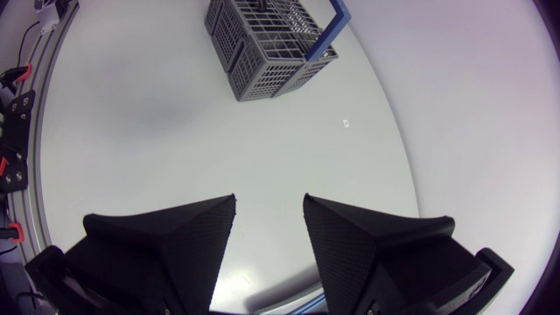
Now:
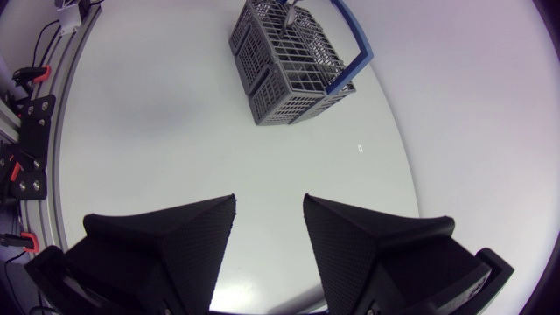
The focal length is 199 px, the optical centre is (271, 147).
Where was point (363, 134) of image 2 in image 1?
[349, 109]
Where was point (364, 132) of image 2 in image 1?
[351, 107]
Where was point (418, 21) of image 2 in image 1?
out of view
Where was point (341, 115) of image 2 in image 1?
[324, 89]
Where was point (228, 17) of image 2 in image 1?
out of view
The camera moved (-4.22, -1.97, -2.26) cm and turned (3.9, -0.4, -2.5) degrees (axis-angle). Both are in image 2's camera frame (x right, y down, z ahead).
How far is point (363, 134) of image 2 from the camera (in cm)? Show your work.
In image 1: (349, 109)
Lens distortion: too large to triangulate
Depth ≈ 47.8 cm
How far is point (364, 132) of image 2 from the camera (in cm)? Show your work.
In image 1: (351, 107)
Lens distortion: too large to triangulate
Depth ≈ 48.3 cm
